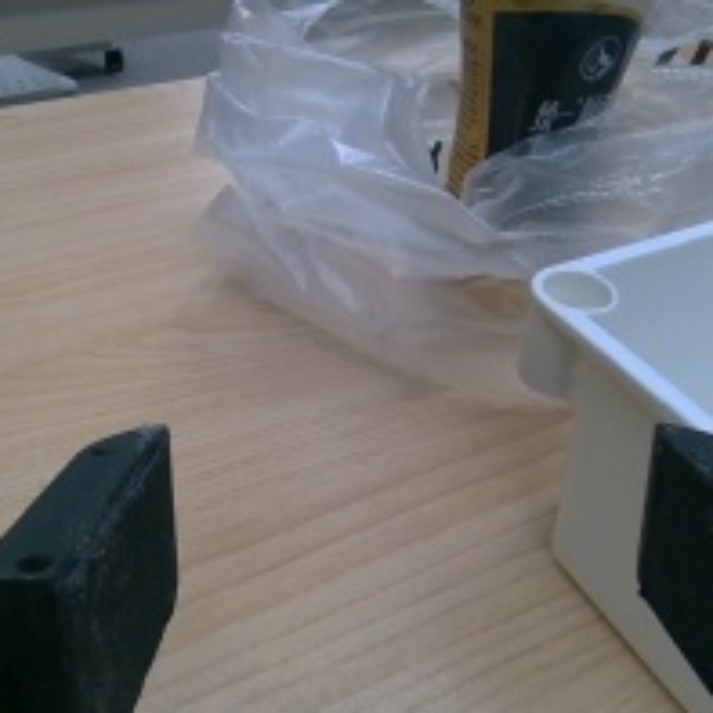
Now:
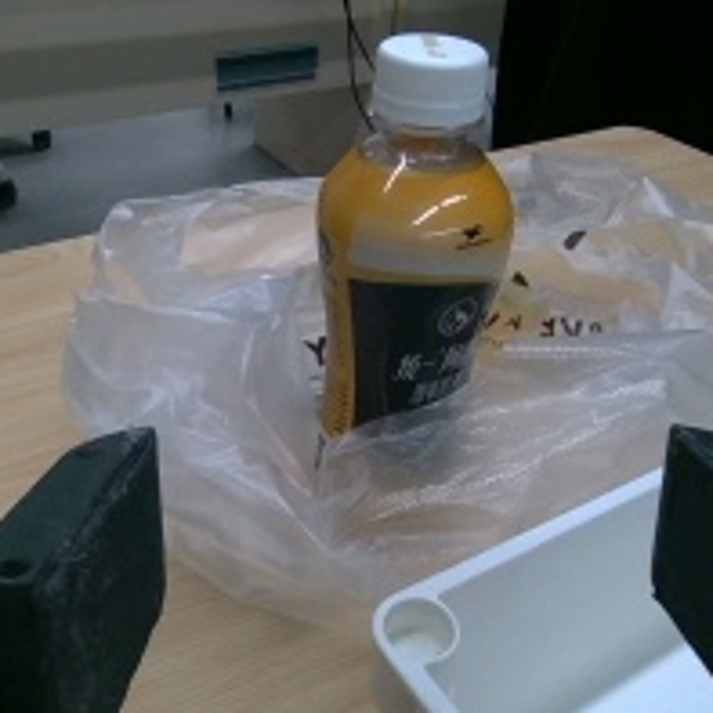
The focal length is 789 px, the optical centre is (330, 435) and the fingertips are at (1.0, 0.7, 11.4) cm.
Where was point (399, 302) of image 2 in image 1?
[545, 34]
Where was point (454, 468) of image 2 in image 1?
[605, 173]
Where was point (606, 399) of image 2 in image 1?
out of view
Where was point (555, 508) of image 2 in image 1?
[707, 216]
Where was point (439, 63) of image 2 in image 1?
out of view
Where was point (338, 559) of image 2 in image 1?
[493, 237]
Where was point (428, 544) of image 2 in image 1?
[581, 235]
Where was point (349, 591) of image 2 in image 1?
[499, 272]
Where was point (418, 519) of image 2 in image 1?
[571, 212]
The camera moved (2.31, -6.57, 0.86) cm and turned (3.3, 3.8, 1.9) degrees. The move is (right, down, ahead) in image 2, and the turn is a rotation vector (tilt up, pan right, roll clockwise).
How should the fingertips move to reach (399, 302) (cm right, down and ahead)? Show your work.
Match in image 1: (545, 34)
Lens distortion: small
With the camera's turn undone = (545, 34) rotated by (-3.3, -3.8, -1.9) degrees = (473, 89)
Parallax in y = 89 - 302 = -213 px
Pixels from centre = 89 - 435 = -346 px
Depth = (focal length × move down - pixels from centre × move ahead) / parallax = (789 × (-6.57) - (-346) × 0.86) / (-213) = (-5183.73 - (-297.56)) / (-213) = -4886.17 / (-213) = 22.9 cm
Right of the camera = (x - centre x) × depth / focal length = (399 - 330) × 22.9 / 789 = 2.0 cm
Down from the camera = (y - centre y) × depth / focal length = (302 - 435) × 22.9 / 789 = -3.9 cm
Offset = (right, down, depth) - fingertips = (2.0, -3.9, 22.9) - (1.0, 0.7, 11.4) = (1.0, -4.6, 11.5) cm
Between the fingers? no
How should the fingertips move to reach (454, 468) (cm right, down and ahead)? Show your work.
Match in image 1: (605, 173)
Lens distortion: small
With the camera's turn undone = (605, 173) rotated by (-3.3, -3.8, -1.9) degrees = (536, 219)
Parallax in y = 219 - 468 = -249 px
Pixels from centre = 219 - 435 = -216 px
Depth = (focal length × move down - pixels from centre × move ahead) / parallax = (789 × (-6.57) - (-216) × 0.86) / (-249) = (-5183.73 - (-185.76)) / (-249) = -4997.97 / (-249) = 20.1 cm
Right of the camera = (x - centre x) × depth / focal length = (454 - 330) × 20.1 / 789 = 3.2 cm
Down from the camera = (y - centre y) × depth / focal length = (468 - 435) × 20.1 / 789 = 0.8 cm
Offset = (right, down, depth) - fingertips = (3.2, 0.8, 20.1) - (1.0, 0.7, 11.4) = (2.2, 0.1, 8.7) cm
Between the fingers? no
